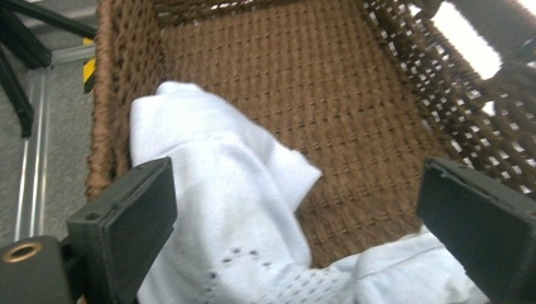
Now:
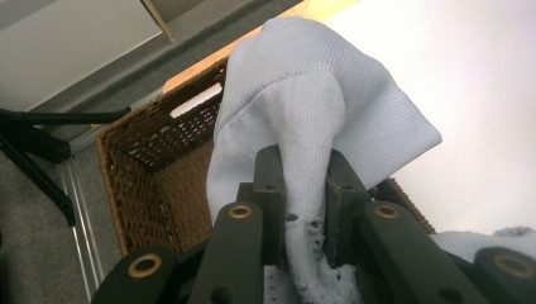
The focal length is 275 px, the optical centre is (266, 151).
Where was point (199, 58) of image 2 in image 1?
hidden
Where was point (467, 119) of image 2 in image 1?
out of view
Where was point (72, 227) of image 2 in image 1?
[25, 139]
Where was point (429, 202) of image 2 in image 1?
hidden
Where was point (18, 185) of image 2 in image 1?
out of view
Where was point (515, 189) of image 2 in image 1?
out of view
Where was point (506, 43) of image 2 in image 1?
out of view
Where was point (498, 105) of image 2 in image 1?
out of view
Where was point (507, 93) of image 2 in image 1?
out of view
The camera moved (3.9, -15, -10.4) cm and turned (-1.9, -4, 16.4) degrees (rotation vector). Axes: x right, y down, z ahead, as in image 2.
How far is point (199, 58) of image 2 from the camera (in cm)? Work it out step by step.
Match in image 1: hidden, so can't triangulate
Depth ≈ 135.8 cm
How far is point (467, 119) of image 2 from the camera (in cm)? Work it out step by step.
Match in image 1: out of view, so can't triangulate
Depth ≈ 37.4 cm
